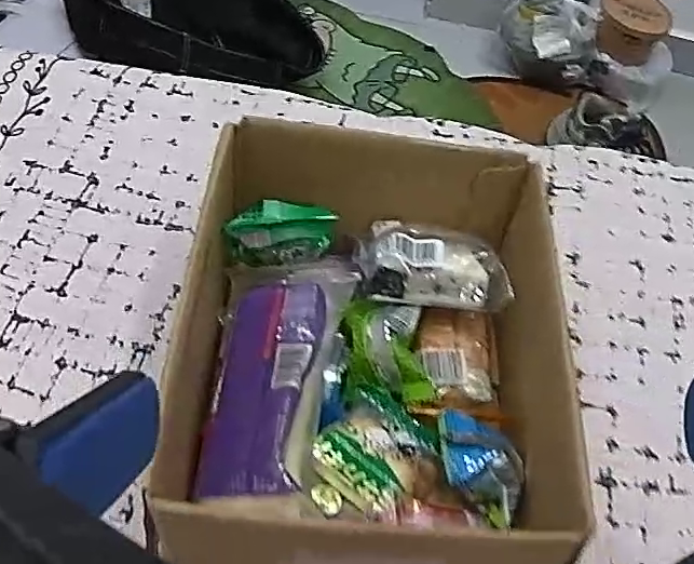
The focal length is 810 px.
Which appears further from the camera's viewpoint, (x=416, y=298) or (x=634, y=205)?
(x=634, y=205)

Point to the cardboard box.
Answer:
(216, 329)

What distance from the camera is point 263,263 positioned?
37.9cm

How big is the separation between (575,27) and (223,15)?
58.7 cm

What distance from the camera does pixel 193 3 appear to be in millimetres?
1059

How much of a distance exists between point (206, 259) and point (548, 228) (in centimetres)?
15.2

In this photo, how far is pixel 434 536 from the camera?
0.255 metres

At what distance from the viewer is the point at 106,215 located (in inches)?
17.86

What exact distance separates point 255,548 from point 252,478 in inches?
1.62

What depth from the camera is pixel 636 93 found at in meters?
1.300

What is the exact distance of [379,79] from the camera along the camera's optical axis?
1291mm

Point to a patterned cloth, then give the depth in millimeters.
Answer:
(0, 244), 430 millimeters

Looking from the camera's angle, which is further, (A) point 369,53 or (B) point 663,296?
(A) point 369,53

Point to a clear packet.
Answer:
(435, 264)

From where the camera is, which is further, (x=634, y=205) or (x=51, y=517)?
(x=634, y=205)

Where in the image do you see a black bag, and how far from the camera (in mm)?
[185, 17], 1037 mm

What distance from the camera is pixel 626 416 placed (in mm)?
400

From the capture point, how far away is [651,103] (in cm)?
133.7

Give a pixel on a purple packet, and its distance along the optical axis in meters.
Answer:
(266, 383), 0.330 meters

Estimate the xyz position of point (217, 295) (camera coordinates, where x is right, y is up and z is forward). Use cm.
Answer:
(-5.9, -0.7, 36.2)

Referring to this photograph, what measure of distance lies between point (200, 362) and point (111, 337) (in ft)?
0.282

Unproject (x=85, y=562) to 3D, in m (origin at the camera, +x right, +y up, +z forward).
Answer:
(-0.025, -0.027, 0.071)
